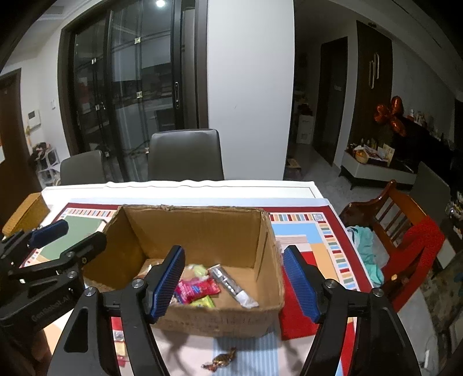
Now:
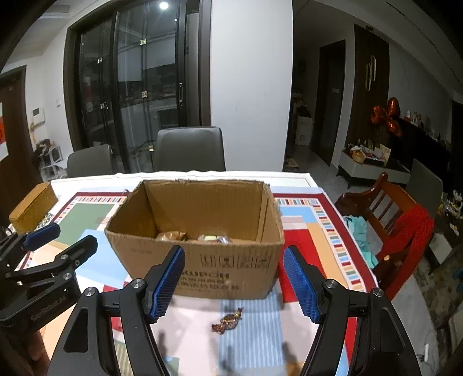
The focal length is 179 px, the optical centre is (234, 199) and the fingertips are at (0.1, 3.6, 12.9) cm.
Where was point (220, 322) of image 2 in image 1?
[212, 362]
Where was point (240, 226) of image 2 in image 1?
[236, 254]
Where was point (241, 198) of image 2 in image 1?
[236, 226]
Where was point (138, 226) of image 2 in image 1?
[120, 255]
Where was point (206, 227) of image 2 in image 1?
[198, 253]
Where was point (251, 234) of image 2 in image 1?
[248, 261]
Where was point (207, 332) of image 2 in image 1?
[198, 371]
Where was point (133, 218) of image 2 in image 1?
[114, 249]
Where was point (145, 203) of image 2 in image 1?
[128, 228]
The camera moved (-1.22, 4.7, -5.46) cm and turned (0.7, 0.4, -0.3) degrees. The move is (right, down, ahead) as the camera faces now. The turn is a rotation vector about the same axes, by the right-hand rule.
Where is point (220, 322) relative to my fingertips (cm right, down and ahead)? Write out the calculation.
Match in image 1: (212, 362)
Lens distortion: too large to triangulate
Estimated depth ≈ 23.5 cm
Right of the camera ≈ -2.2 cm
Down from the camera ≈ 19.7 cm
Offset = (right, down, depth) − fingertips = (-2.2, 19.7, 23.5) − (0.1, 3.6, 12.9) = (-2.3, 16.1, 10.6) cm
Would closing now pinch that exact spot? no
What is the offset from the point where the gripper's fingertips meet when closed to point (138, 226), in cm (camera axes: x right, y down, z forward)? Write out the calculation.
Match in image 1: (120, 255)
Lens distortion: too large to triangulate
Estimated depth ≈ 28.5 cm
Right of the camera ≈ -17.3 cm
Down from the camera ≈ 5.0 cm
Offset = (right, down, depth) − fingertips = (-17.3, 5.0, 28.5) − (0.1, 3.6, 12.9) = (-17.4, 1.4, 15.6) cm
Would closing now pinch that exact spot? no
